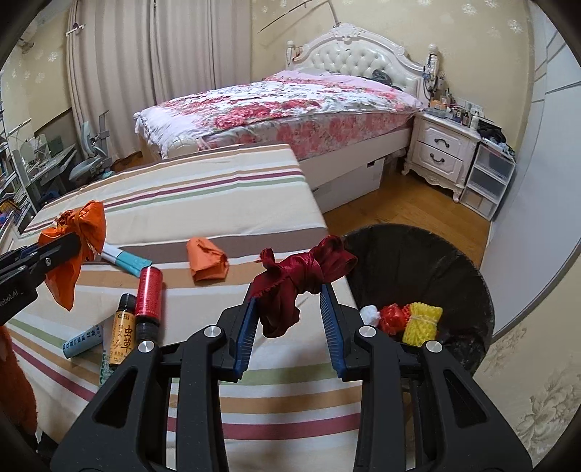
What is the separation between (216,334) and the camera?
2.76 inches

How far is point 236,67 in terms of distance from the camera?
2407 millimetres

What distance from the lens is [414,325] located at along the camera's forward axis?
0.262 m

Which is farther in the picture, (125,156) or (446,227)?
(125,156)

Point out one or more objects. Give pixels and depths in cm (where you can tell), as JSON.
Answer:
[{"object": "teal-and-white tube", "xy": [125, 260], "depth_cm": 19.9}, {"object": "nightstand", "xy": [441, 152], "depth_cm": 129.1}, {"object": "blue tube", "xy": [81, 341]}, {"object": "folded orange bag", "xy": [207, 260], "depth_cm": 19.0}, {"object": "knotted dark red cloth", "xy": [301, 278], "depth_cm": 10.4}, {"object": "brown bottle", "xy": [121, 336], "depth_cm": 12.4}]

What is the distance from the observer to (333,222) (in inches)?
48.08

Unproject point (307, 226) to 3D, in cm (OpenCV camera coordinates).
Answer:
(1.6, -0.8, 23.6)

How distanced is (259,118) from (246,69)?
2.744 meters

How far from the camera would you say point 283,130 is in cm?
73.6

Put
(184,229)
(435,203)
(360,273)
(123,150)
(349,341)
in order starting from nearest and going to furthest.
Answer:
(349,341) → (184,229) → (360,273) → (435,203) → (123,150)

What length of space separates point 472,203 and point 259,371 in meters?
1.850

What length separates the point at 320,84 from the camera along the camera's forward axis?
1.569 metres

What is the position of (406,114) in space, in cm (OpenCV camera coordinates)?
(77.3, -80.8, 120.7)

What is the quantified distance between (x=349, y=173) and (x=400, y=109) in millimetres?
578

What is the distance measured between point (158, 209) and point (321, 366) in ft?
0.920

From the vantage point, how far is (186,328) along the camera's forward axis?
0.155m

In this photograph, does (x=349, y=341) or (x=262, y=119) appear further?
(x=262, y=119)

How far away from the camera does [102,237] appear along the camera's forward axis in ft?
0.436
